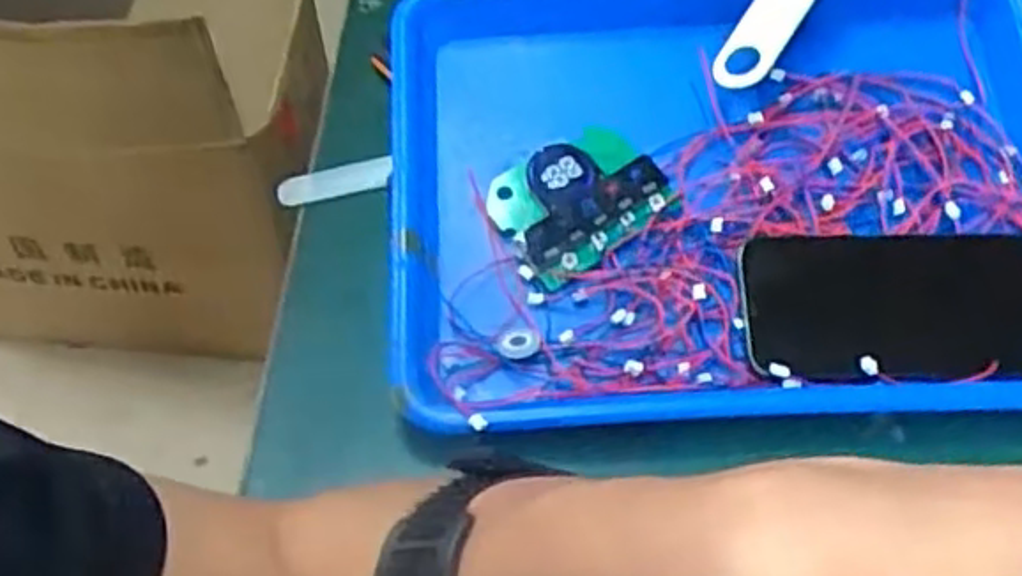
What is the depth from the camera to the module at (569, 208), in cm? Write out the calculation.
Opposite edges: (518, 269), (666, 176)
True span parallel to the image plane ≈ 8.8 cm
Apparent span = √((666 − 518)² + (269 − 176)²) = 175 px
Focal length ≈ 1010 px
Depth = focal length × true span / apparent span = 1010 × 8.8 / 175 = 50.8 cm
